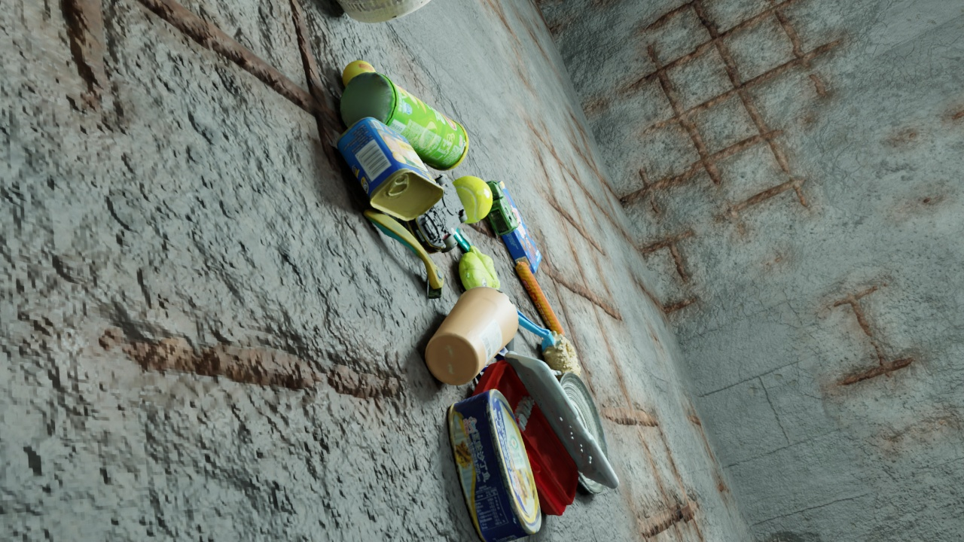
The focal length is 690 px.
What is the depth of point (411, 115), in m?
0.811
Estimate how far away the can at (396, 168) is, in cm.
74.0
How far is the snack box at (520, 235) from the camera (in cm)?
117.5
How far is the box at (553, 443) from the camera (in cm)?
79.2
